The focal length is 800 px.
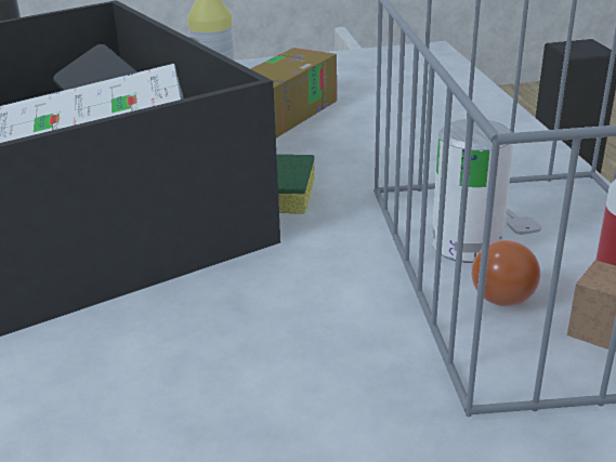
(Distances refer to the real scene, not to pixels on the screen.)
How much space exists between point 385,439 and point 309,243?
28.0 cm

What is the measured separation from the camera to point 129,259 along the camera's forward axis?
722 mm

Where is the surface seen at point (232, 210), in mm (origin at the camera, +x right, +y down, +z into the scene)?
(-72, -20, 763)

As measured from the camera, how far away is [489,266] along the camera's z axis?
682 mm

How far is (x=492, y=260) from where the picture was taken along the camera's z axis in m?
0.682

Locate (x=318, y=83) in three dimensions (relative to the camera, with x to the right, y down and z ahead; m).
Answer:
(0.014, -0.201, 1.104)

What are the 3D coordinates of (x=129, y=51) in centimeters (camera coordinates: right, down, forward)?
(-22.7, -22.9, 101.3)

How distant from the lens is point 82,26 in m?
1.007

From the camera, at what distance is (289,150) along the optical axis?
1012 mm

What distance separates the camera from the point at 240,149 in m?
0.740

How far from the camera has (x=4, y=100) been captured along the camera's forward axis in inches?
38.94

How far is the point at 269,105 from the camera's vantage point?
2.419 ft

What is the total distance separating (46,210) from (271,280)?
0.216 m

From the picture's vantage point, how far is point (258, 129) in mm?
742
